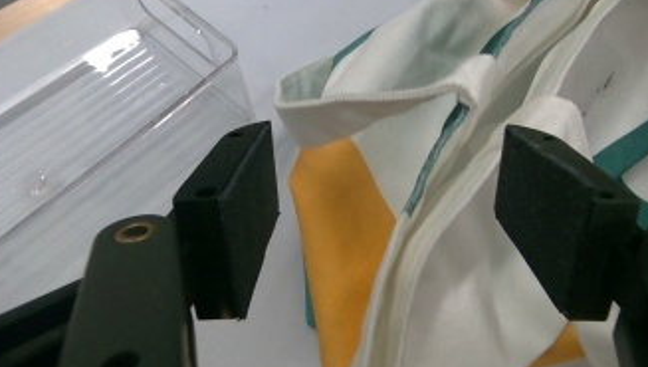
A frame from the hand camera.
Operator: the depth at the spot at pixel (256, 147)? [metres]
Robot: 0.10 m.
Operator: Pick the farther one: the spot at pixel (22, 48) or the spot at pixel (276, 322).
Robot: The spot at pixel (22, 48).
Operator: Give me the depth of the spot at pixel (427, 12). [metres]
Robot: 0.26 m.
